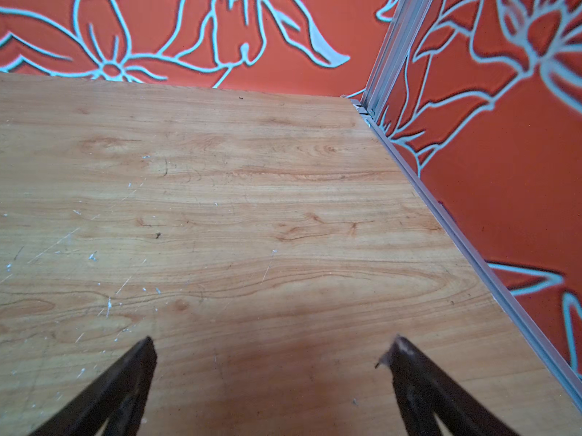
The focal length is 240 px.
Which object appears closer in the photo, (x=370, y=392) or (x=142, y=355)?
(x=142, y=355)

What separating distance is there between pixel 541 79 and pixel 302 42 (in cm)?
30.5

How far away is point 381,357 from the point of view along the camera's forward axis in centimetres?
17.6

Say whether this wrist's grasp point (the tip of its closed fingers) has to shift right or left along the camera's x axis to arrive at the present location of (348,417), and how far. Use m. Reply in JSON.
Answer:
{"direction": "right", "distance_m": 0.042}

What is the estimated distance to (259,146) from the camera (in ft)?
0.999

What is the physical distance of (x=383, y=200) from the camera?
28.5 centimetres

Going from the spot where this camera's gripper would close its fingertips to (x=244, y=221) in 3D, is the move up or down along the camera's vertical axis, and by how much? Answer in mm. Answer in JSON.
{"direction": "up", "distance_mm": 45}

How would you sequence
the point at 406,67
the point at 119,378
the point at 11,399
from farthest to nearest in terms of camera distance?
the point at 406,67, the point at 11,399, the point at 119,378

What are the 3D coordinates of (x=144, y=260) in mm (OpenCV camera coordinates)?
(-114, 31, 182)

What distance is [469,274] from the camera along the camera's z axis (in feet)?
0.791

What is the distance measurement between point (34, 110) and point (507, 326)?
0.525 meters

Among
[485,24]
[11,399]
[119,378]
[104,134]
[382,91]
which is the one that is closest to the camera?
[119,378]

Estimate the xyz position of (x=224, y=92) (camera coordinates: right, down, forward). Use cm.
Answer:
(-10.8, -18.8, 37.7)

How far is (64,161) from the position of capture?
0.743 feet

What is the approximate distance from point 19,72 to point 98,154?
26.8 cm

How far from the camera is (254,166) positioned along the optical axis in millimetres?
279

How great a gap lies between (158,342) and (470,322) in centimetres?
23.4

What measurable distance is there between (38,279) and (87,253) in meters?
0.030

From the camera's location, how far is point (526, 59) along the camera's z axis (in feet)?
0.900

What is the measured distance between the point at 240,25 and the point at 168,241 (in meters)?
0.342

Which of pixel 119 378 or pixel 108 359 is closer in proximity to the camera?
pixel 119 378

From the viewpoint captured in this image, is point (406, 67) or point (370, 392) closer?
point (370, 392)

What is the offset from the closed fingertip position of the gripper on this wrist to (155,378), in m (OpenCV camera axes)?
(-0.071, 0.040, 0.045)

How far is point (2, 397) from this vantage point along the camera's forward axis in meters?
0.120

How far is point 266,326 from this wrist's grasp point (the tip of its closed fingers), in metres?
0.081

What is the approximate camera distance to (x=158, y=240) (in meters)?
0.195

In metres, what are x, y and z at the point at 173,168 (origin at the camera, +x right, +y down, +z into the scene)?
(-0.126, -0.050, 0.251)
